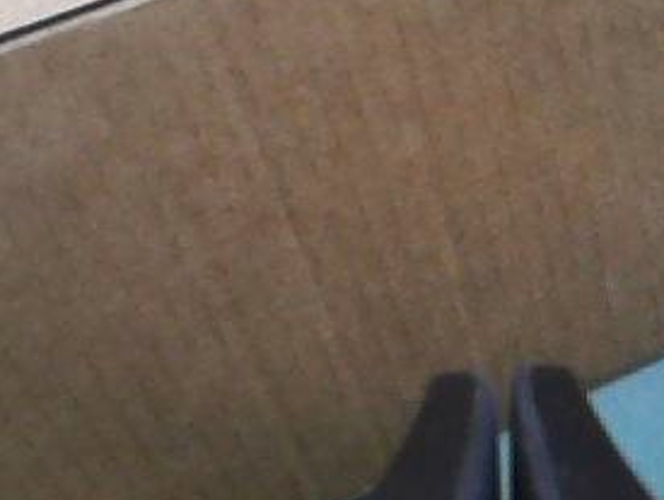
What's the depth of the spot at pixel [484, 361] in this frame, in cm? Leave out the unit.
Answer: 20.3
Which has the lower depth value, the spot at pixel [35, 419] or the spot at pixel [37, 112]?
Answer: spot at pixel [37, 112]
What's the range from the camera to the spot at pixel [230, 385], in cm? Leave out the unit.
Answer: 19.1
